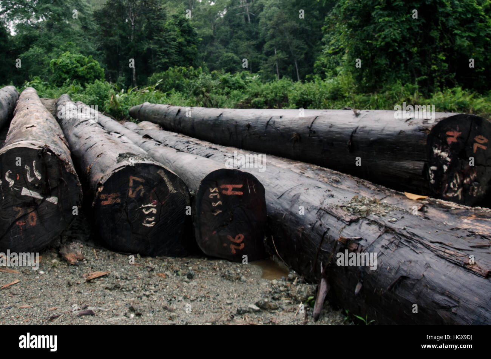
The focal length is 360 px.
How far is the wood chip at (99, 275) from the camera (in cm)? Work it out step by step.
Opposite edges: (85, 279), (109, 271)
Actual size ≈ 21.0 cm
Size in pixels = √((109 − 85)² + (279 − 271)²) = 25 px
Distance = focal length × actual size ÷ size in pixels = 360 × 21.0 ÷ 25 = 302.4 cm
